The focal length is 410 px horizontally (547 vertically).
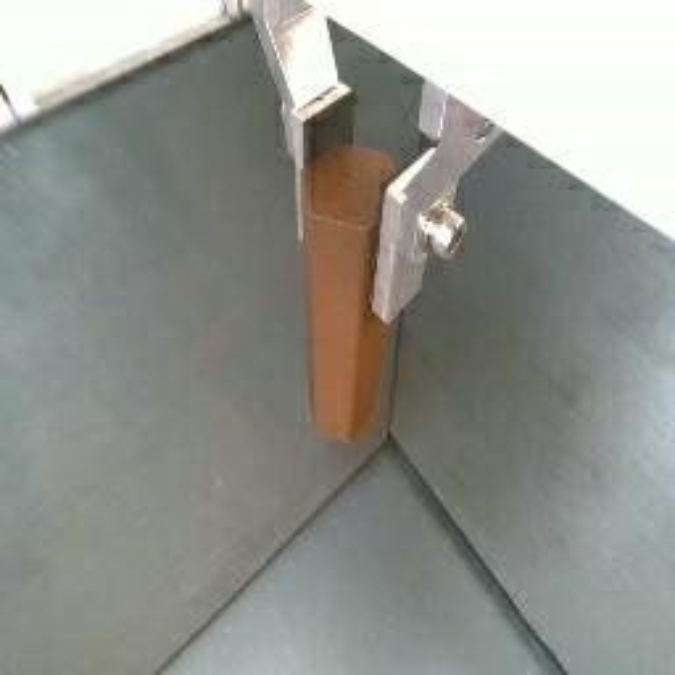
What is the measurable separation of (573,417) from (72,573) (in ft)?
0.859

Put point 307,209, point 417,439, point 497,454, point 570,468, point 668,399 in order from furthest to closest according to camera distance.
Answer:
point 417,439, point 497,454, point 570,468, point 668,399, point 307,209

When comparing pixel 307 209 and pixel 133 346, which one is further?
pixel 133 346

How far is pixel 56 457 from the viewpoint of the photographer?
0.198 metres

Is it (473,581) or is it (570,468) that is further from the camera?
(473,581)

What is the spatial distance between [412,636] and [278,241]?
0.607ft

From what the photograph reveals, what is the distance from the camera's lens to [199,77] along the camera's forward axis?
21.7 cm

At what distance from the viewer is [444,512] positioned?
26.2 cm

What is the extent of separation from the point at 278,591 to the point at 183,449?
0.285 feet

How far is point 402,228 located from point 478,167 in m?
0.167

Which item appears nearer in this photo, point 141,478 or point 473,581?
point 141,478

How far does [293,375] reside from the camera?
247mm

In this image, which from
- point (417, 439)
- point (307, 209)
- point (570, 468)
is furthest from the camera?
point (417, 439)

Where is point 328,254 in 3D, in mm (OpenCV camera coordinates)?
(0, -21, 133)

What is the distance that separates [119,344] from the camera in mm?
207

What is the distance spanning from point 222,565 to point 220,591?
0.038ft

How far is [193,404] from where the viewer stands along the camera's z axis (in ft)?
0.734

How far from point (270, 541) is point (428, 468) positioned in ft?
0.339

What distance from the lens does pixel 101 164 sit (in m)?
0.200

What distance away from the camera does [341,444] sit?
263 millimetres

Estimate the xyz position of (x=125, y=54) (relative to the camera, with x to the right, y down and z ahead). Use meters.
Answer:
(-0.325, -0.343, 0.651)

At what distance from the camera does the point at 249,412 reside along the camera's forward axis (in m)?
0.237

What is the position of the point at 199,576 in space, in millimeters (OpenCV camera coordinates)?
(-73, 99, 230)
